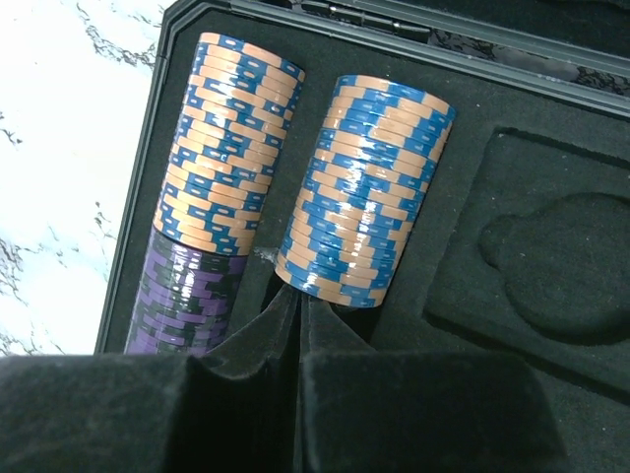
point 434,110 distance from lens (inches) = 4.3
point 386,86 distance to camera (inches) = 4.2
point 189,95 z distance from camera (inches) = 4.9
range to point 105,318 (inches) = 6.4
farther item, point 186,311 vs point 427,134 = point 186,311
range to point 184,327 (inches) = 5.4
